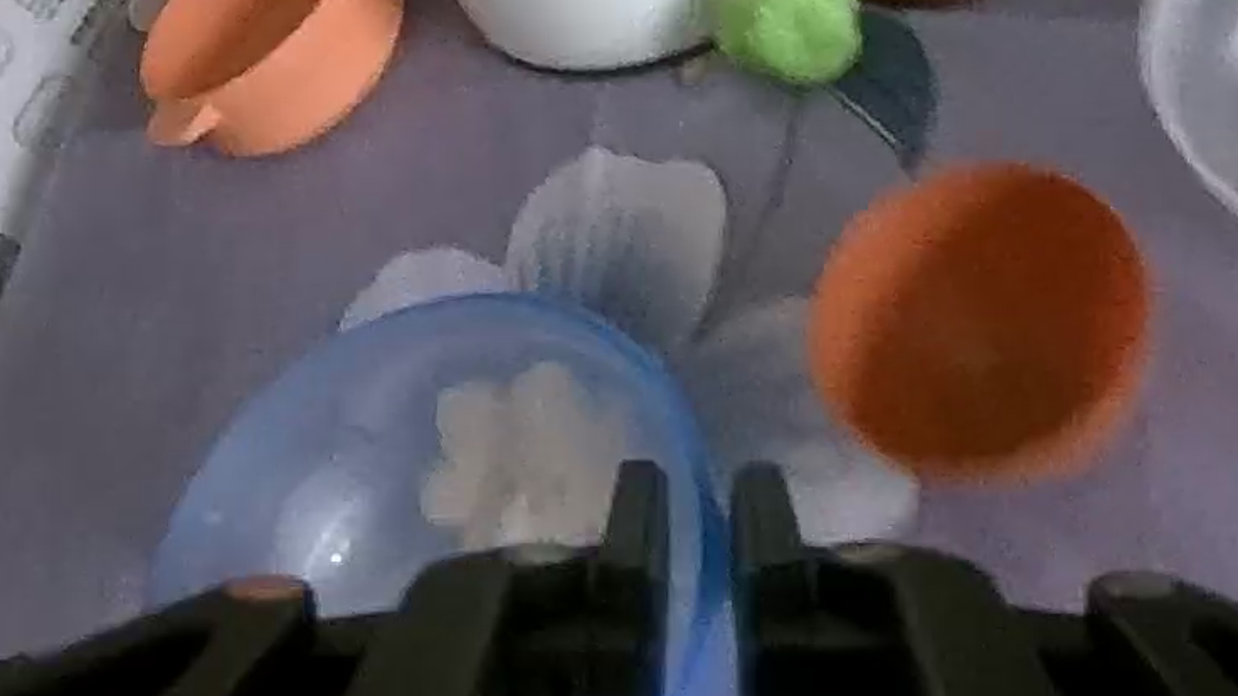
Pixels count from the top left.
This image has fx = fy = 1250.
**Question:** Estimate the small orange bowl at x=974, y=305's real width, not how big it looks in the image. Reply in plain English.
**Answer:** A gripper closing on the small orange bowl at x=974, y=305 needs an opening of about 6.5 cm.

